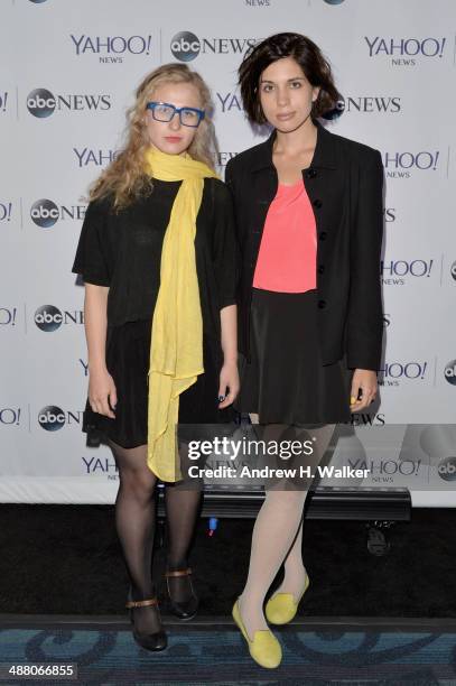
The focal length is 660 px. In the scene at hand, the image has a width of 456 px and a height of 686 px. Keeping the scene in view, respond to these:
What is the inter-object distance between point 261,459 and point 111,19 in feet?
7.02

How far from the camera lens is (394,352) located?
3398 millimetres

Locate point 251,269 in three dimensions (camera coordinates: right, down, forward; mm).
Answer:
(75, -234, 2092)

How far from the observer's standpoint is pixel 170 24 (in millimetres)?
3057

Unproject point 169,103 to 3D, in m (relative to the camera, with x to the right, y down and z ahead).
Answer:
(-0.18, -0.74, 2.04)

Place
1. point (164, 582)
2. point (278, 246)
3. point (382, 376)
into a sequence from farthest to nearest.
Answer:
point (382, 376)
point (164, 582)
point (278, 246)

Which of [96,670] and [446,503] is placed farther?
[446,503]

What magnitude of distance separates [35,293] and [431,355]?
206 cm

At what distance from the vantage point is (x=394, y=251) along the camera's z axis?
3.28m

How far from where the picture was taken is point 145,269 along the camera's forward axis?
6.80 feet

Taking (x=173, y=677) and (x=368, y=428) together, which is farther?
(x=368, y=428)

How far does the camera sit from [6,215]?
3.25 meters

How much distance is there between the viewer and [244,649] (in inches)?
90.8

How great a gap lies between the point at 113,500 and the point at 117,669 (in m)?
1.41

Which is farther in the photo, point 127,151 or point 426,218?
point 426,218

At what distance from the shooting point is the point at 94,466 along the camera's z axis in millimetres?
3555

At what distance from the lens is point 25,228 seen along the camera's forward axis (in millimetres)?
3264

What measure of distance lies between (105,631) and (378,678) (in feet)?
3.17

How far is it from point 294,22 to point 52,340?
1.95 metres

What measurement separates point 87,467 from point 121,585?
0.94m

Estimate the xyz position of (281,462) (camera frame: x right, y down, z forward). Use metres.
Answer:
(0.19, 0.42, 2.28)

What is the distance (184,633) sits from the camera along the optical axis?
2377 millimetres

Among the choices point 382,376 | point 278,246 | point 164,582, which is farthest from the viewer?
point 382,376
